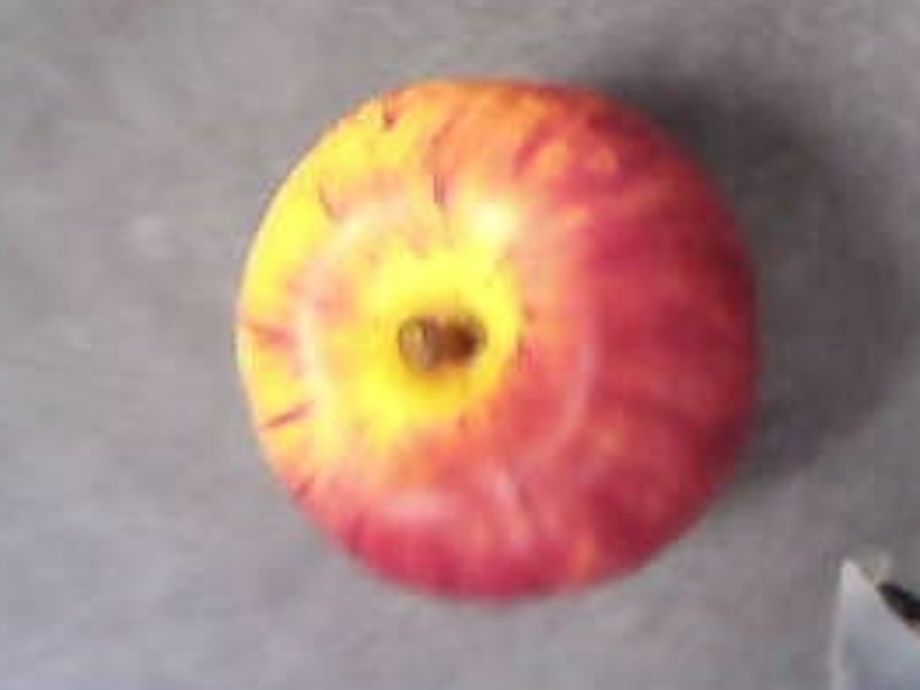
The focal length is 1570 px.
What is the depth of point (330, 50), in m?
0.278
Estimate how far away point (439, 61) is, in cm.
27.2
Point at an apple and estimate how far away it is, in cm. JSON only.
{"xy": [498, 334], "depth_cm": 20.0}
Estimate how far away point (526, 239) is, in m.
0.197
